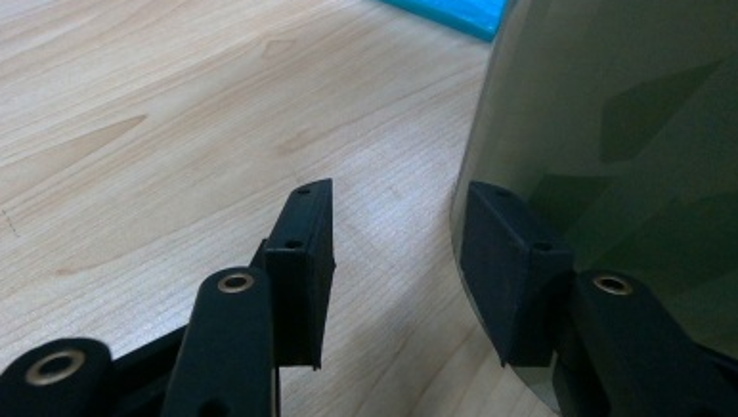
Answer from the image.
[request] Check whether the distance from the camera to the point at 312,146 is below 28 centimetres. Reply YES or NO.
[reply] YES
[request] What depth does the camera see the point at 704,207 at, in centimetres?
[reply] About 9.3 centimetres
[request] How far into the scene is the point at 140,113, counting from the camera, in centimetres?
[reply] About 18.3 centimetres
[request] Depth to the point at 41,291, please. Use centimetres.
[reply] About 13.9 centimetres
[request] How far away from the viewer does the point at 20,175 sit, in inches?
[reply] About 6.4 inches
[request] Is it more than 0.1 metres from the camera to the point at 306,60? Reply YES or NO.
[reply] YES
